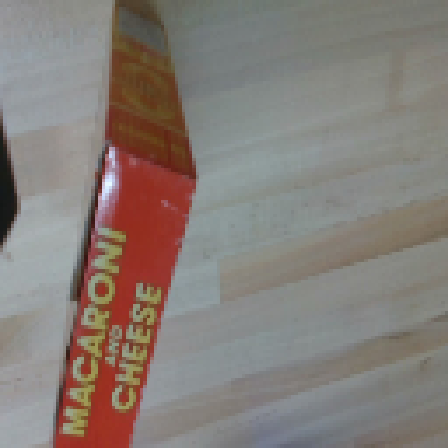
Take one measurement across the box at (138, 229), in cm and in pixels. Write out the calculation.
True span ~ 3.4 cm
Edge pixels: (89, 222), (183, 236)
Span in pixels = sqrt((183 - 89)**2 + (236 - 222)**2) = 95 px
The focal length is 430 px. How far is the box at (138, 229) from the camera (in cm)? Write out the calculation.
Depth = focal length * true span / span in pixels = 430 * 3.4 / 95 = 15.4 cm
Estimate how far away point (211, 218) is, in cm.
36.2
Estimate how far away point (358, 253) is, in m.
0.412
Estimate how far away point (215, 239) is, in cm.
37.1
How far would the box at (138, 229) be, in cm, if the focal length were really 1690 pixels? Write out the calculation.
Depth = focal length * true span / span in pixels = 1690 * 3.4 / 95 = 60.5 cm
